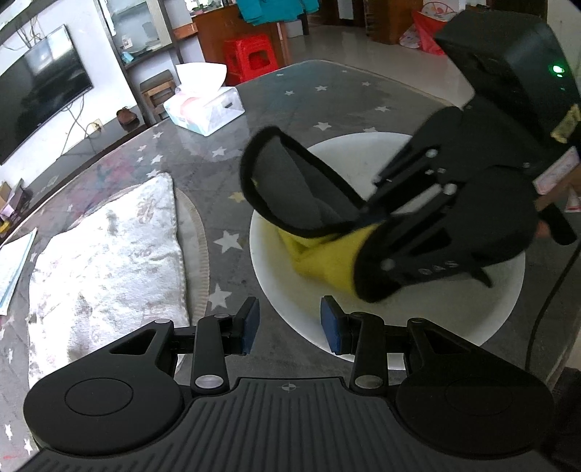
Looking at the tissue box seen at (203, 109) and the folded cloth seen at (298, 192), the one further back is the tissue box.
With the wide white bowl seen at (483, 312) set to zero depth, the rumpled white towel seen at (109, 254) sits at 13.2 cm.
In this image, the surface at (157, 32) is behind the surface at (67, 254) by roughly 89.5 cm.
